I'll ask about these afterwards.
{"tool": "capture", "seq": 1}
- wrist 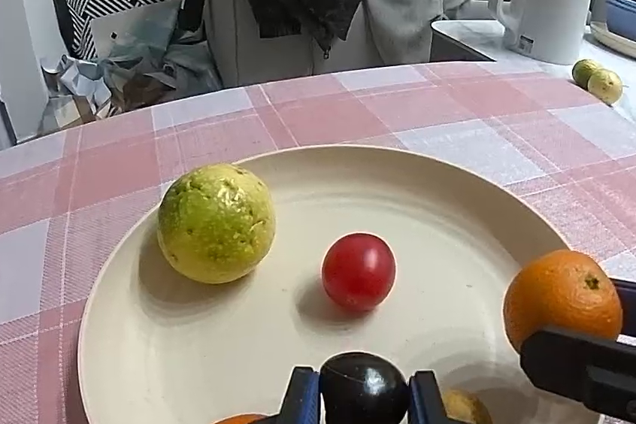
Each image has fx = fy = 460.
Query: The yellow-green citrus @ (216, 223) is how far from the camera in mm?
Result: The depth is 164 millimeters.
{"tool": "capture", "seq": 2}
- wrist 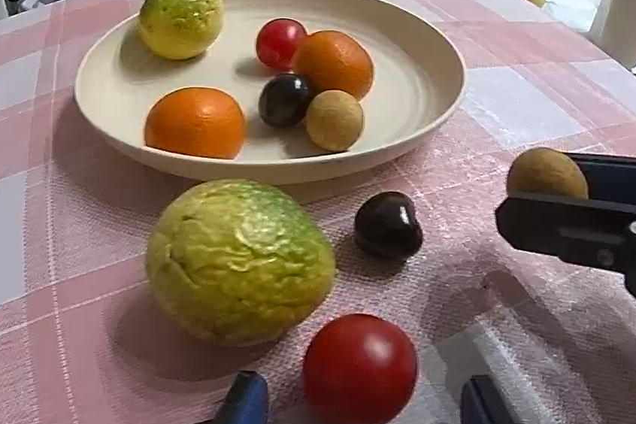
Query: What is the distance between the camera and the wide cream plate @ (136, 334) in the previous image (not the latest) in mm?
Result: It's 167 millimeters away.
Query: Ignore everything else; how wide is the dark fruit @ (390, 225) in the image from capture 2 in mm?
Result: The dark fruit @ (390, 225) in the image from capture 2: about 23 millimeters.
